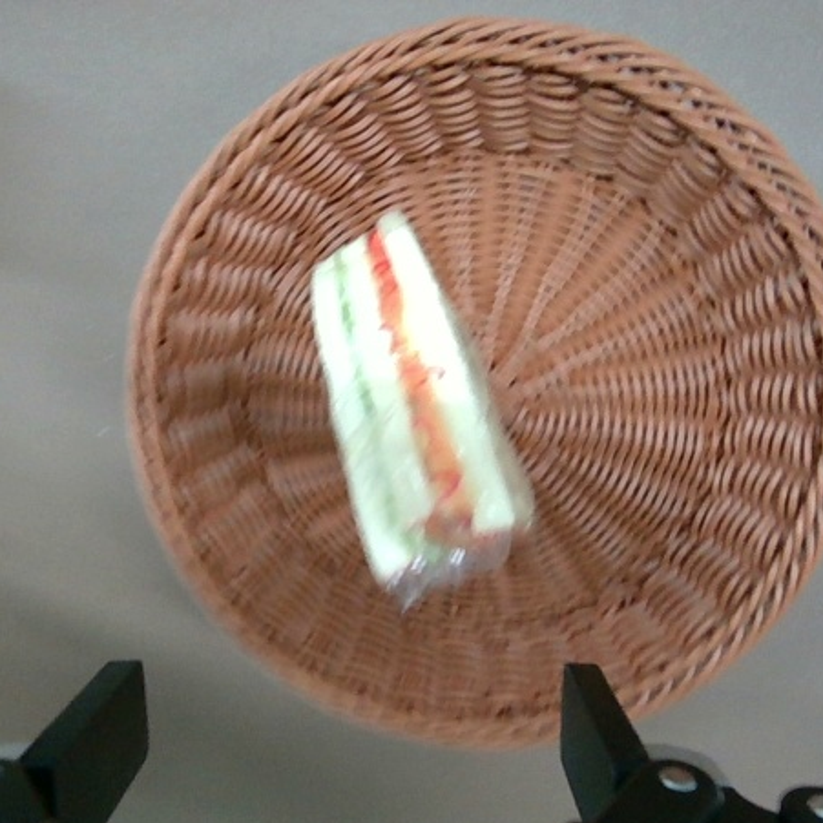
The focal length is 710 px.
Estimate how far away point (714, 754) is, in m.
0.362
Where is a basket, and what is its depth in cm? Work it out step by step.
Location: (701, 238)
Endpoints: (223, 144), (776, 618)
Size in pixels = √((776 − 223)² + (618 − 144)²) = 728 px
True size ≈ 28.9 cm
Depth = focal length × true size / size in pixels = 710 × 28.9 / 728 = 28.2 cm
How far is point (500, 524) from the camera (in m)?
0.216
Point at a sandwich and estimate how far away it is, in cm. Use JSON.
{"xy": [413, 427], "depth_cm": 23.3}
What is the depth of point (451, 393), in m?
0.237
